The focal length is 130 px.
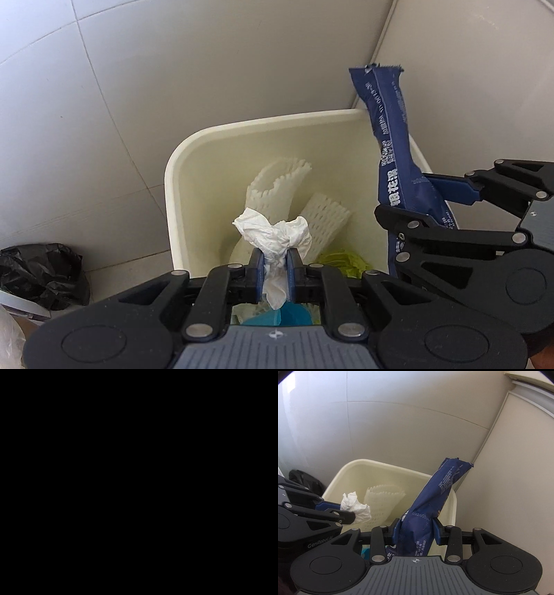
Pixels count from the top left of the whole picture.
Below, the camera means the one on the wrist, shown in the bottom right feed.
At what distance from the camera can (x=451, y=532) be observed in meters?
0.09

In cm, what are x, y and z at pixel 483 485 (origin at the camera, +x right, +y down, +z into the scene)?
(14.7, -1.1, 26.3)

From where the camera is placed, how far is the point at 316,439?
0.915 ft

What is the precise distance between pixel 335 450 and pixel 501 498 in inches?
17.22

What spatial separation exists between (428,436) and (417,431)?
0.03 m

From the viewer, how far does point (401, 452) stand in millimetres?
314

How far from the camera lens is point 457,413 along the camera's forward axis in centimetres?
22.0

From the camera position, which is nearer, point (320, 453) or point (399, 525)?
point (399, 525)

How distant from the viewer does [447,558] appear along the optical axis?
5.7 centimetres

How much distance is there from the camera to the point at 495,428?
0.22 meters

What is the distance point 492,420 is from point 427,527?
0.27m

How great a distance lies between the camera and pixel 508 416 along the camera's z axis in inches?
6.83

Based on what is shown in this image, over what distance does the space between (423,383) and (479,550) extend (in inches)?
10.41

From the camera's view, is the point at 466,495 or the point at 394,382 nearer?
the point at 394,382

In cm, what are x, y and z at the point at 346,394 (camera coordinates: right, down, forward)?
(-15.9, -21.4, 19.1)

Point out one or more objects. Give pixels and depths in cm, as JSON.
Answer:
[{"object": "dark blue snack wrapper", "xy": [433, 495], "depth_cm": 11.4}]

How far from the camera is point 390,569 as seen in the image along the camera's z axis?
0.163ft

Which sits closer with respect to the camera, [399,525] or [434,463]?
[399,525]
